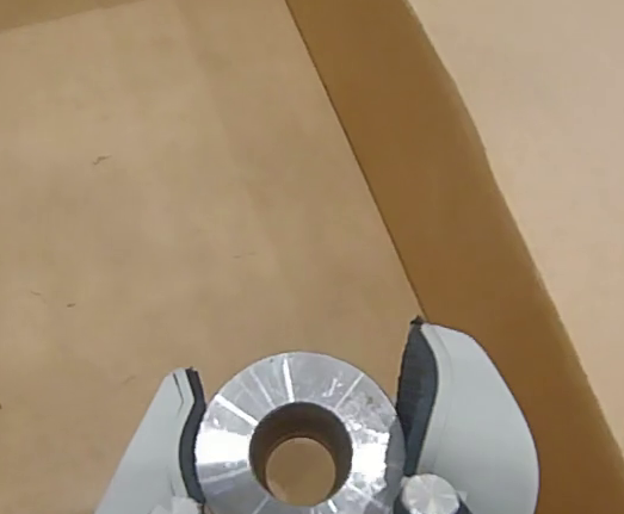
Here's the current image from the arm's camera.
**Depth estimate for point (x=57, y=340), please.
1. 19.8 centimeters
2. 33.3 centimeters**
1

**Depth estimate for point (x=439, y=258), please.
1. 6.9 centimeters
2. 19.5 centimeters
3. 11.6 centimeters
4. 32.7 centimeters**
2

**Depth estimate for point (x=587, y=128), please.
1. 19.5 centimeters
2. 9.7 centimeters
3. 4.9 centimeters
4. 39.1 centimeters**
1

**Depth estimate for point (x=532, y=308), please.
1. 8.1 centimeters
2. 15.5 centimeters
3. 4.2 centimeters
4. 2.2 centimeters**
2

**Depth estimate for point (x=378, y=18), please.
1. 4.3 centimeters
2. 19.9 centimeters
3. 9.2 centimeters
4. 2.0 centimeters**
2

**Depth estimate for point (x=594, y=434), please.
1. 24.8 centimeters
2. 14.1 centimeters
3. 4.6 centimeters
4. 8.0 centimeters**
2

